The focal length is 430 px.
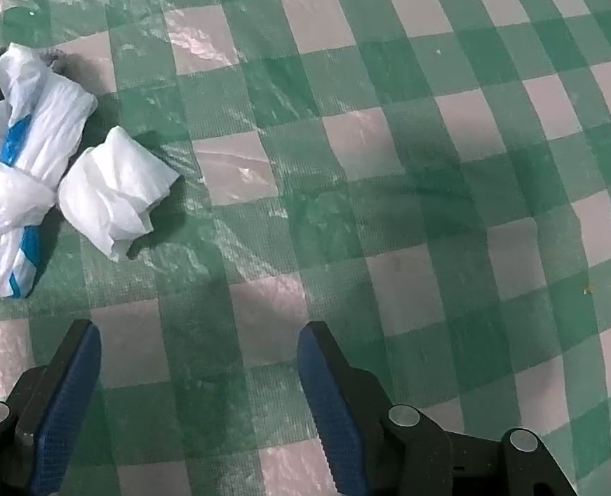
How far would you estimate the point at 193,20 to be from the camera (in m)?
0.185

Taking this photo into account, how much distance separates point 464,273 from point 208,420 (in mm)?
127

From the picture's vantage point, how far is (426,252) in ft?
0.617

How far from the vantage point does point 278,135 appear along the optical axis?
188 millimetres

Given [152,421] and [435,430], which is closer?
[435,430]

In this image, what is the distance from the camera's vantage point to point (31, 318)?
160 millimetres

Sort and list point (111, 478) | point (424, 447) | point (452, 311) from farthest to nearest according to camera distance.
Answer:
point (452, 311) > point (111, 478) > point (424, 447)

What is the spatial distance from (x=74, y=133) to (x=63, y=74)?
5.0 centimetres

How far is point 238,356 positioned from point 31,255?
9.7 centimetres

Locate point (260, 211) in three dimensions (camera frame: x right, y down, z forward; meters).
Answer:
(-0.019, -0.015, 0.182)

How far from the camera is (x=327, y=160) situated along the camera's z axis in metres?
0.189

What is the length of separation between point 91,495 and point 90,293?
0.300 ft

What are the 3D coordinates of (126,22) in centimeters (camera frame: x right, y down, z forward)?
(-8.3, -11.3, 18.0)

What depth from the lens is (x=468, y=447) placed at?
3.17 inches

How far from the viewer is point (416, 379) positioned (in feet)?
0.584

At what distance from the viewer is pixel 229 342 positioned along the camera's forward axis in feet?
0.565

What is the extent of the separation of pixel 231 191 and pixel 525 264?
0.470 feet

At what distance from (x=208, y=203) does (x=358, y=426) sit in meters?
0.124

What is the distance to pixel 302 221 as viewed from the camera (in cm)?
18.4

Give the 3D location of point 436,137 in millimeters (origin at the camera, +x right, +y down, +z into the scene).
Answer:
(65, -50, 197)

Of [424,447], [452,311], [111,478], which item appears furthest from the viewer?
[452,311]

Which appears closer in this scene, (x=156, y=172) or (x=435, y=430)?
(x=435, y=430)

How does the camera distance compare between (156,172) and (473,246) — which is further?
(473,246)
